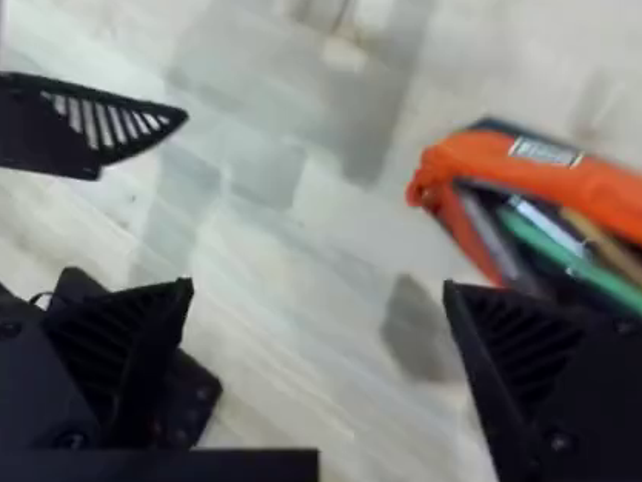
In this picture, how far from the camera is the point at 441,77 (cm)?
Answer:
39.2
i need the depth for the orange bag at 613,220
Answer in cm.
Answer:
29.9
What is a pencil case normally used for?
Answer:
Holding pens and pencils
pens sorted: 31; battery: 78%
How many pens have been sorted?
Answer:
31 pens
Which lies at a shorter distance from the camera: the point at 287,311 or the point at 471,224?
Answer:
point at 471,224
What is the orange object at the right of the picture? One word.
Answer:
Pouch
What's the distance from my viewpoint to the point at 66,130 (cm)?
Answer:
26.7
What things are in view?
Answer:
An open orange pouch with pens inside, black gripper fingers, another black slotted part and a pale tabletop.
